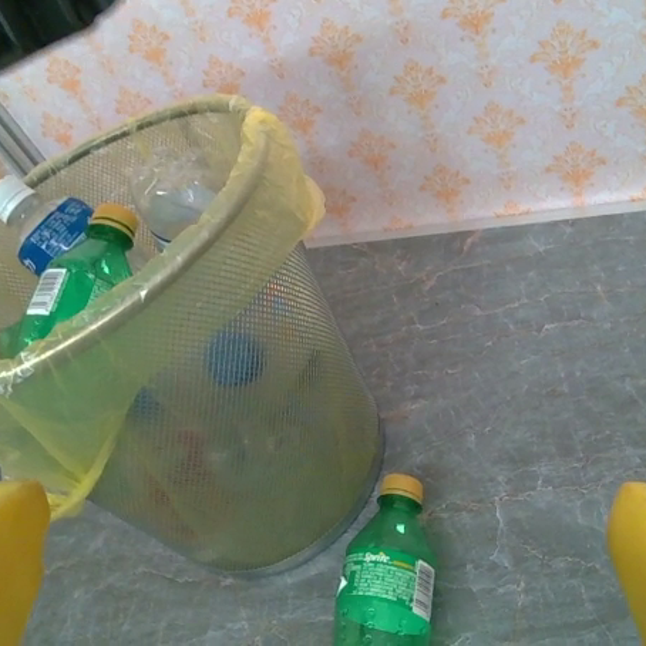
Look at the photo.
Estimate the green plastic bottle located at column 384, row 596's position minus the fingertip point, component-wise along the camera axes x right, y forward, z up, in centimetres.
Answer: [3.3, 23.7, -14.2]
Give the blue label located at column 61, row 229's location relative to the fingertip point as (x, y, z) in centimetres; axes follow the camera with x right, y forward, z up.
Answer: [-18.7, 29.3, 8.4]
